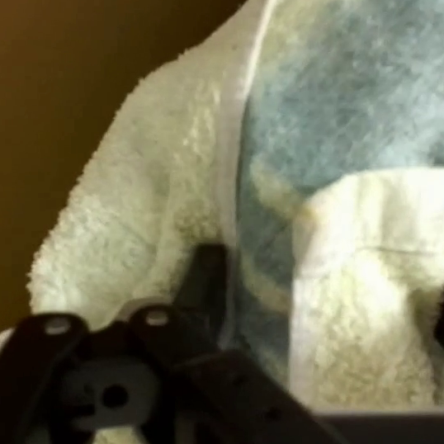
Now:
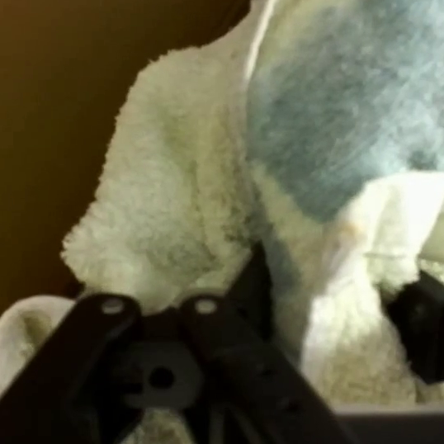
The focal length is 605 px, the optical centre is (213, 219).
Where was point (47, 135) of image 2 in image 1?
[92, 111]
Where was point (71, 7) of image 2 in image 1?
out of view
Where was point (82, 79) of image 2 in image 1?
[119, 51]
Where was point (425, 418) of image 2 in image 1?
on the gripper
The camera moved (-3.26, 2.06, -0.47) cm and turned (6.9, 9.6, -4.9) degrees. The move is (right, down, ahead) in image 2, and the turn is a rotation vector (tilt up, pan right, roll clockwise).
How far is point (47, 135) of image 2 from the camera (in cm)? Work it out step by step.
Match in image 1: (92, 111)
Lens distortion: small
With the camera's turn undone = (92, 111) rotated by (-6.9, -9.6, 4.9) degrees = (-8, 167)
Parallax in x = -8 - 47 = -55 px
Pixels from centre = -8 - 213 = -221 px
Depth = (focal length · move right - pixels from centre · move ahead) / parallax = (605 · (-3.26) - (-221) · (-0.47)) / (-55) = (-1972.3 - 103.87) / (-55) = -2076.17 / (-55) = 37.7 cm
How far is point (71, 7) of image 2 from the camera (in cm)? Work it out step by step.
Match in image 1: out of view, so can't triangulate
Depth by eye ≈ 36.9 cm
